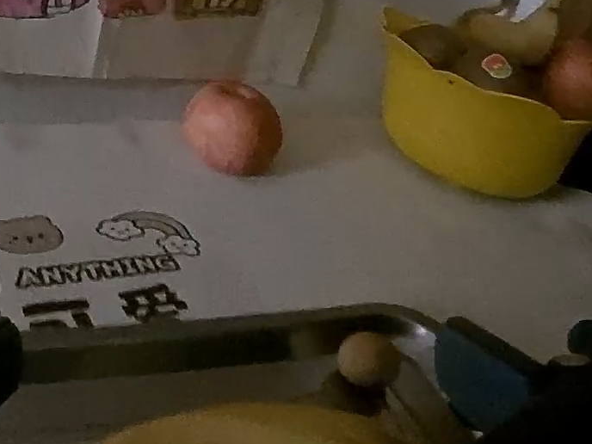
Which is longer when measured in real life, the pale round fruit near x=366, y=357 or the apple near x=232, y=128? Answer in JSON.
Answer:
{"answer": "apple"}
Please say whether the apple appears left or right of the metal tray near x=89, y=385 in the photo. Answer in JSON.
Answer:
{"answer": "right"}
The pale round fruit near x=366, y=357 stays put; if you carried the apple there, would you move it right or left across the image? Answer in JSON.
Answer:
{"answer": "right"}
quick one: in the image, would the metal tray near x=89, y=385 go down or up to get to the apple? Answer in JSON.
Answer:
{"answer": "up"}
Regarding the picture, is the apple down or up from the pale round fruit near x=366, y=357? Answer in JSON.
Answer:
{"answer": "up"}
